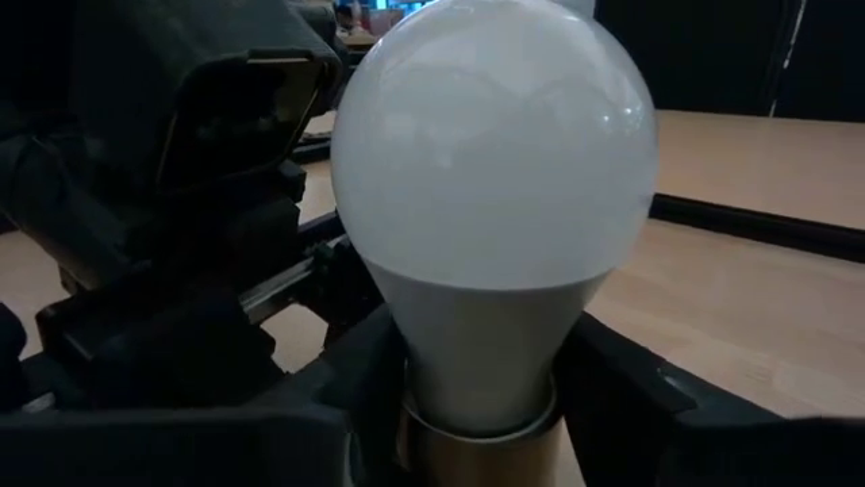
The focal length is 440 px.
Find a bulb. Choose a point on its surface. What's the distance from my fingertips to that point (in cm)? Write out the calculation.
Where the fingertips would meet: pixel (479, 320), depth ≈ 10.9 cm
Bulb: pixel (496, 134), depth ≈ 6.0 cm
Forward = object depth − fingertip depth = 6.0 − 10.9 = -4.9 cm
Right of the fingertips ≈ -0.2 cm
Down from the fingertips ≈ -3.4 cm
Total distance = √(forward² + right² + down²) = √((-4.9)² + (-0.2)² + (-3.4)²) = 6.0 cm
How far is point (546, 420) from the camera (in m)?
0.09
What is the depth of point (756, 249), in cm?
35.1
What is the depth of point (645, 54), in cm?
129.6
